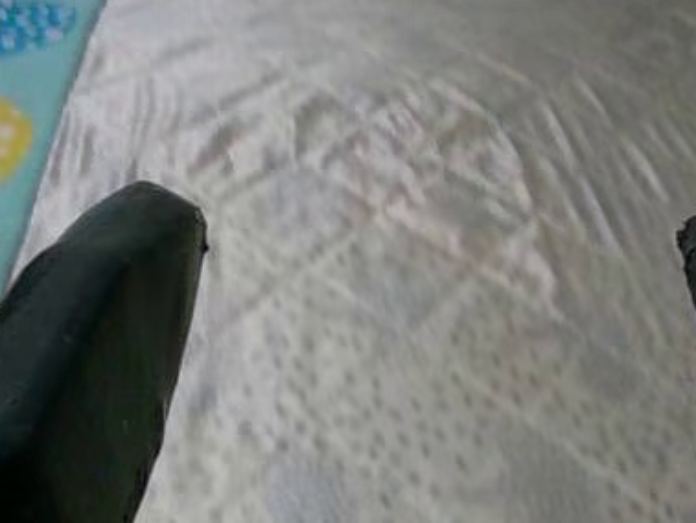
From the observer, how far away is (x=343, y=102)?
2.511ft

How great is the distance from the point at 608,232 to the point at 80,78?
0.531 metres

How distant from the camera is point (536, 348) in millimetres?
583

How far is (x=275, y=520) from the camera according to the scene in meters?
0.469

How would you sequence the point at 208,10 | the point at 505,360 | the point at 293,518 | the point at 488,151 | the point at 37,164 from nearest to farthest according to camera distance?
the point at 293,518 → the point at 505,360 → the point at 37,164 → the point at 488,151 → the point at 208,10

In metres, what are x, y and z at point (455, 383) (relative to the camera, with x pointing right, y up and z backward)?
(0.079, -0.089, -0.551)

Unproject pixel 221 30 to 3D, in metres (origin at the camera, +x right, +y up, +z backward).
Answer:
(-0.141, 0.259, -0.823)

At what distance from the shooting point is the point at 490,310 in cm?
60.3

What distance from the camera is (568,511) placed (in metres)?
0.497

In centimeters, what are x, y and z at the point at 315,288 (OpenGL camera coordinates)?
(-2.5, -2.1, -59.6)

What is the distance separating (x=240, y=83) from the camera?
2.500ft

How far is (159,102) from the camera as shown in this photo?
2.368 feet

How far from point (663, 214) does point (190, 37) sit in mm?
530

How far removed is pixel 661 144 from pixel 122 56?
0.588m

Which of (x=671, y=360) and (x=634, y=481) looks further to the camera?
(x=671, y=360)

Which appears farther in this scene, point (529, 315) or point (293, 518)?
point (529, 315)

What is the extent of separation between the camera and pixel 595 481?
513mm

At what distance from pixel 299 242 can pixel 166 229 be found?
1.761ft

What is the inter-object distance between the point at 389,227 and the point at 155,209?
1.856ft

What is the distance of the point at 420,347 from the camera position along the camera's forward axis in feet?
1.869

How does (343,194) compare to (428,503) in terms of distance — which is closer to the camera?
(428,503)

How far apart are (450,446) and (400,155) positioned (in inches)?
12.07

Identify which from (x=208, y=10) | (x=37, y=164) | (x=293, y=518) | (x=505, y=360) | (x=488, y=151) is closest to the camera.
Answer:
(x=293, y=518)
